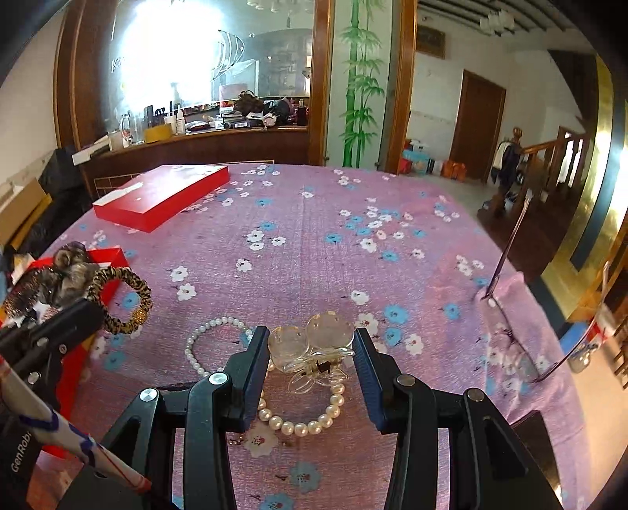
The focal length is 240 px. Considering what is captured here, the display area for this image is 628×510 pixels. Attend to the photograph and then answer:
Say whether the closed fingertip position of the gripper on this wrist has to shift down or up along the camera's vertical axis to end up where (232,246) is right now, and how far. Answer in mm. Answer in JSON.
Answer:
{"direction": "up", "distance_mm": 67}

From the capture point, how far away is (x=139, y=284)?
5.62 inches

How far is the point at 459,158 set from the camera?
322.0cm

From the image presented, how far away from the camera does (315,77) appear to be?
529mm

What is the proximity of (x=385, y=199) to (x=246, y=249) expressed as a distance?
0.294 metres

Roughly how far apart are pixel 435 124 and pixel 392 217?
3.999m

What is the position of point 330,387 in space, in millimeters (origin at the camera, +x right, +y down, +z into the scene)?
(15, 86, 164)

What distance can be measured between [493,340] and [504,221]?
8.721ft

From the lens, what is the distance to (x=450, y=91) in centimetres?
261.0

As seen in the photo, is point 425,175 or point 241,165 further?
point 425,175

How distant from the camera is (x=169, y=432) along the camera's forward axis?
59mm

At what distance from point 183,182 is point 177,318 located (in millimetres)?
309

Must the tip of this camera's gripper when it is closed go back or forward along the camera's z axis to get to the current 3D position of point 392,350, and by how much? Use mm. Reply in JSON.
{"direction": "forward", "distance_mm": 62}

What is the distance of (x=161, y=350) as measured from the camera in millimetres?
176

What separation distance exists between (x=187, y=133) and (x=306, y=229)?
66.0cm

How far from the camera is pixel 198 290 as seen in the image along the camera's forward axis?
9.24 inches

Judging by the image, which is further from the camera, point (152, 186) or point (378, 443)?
point (152, 186)

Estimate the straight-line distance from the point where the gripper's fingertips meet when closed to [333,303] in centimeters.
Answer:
10.4

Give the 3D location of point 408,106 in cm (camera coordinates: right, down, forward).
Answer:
(28.8, -48.5, 54.3)

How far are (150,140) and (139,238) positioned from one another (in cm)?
59.2

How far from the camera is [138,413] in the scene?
5.2 cm

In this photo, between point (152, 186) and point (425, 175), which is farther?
point (425, 175)

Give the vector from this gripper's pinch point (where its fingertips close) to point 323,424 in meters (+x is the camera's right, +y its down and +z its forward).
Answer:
(0.008, 0.066, 0.008)

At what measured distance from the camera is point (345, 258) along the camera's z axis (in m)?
0.288

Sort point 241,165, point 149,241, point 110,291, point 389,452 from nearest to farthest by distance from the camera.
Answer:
point 389,452 < point 110,291 < point 149,241 < point 241,165

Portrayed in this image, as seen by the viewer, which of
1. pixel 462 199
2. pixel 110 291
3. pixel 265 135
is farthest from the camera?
pixel 462 199

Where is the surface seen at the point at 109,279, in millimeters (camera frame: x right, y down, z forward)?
(-127, 6, 114)
